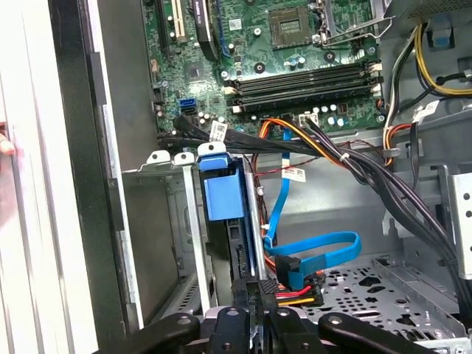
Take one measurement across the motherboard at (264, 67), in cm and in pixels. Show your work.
Actual size ≈ 24.4 cm
Edge pixels: (150, 67), (380, 67)
Apparent size = 380 − 150 = 230 px
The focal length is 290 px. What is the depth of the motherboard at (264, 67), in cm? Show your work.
Depth = focal length × actual size ÷ apparent size = 290 × 24.4 ÷ 230 = 30.8 cm
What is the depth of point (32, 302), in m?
0.37
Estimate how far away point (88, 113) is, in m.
0.17
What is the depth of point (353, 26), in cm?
29.6
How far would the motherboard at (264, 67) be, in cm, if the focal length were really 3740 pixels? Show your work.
Depth = focal length × actual size ÷ apparent size = 3740 × 24.4 ÷ 230 = 396.8 cm
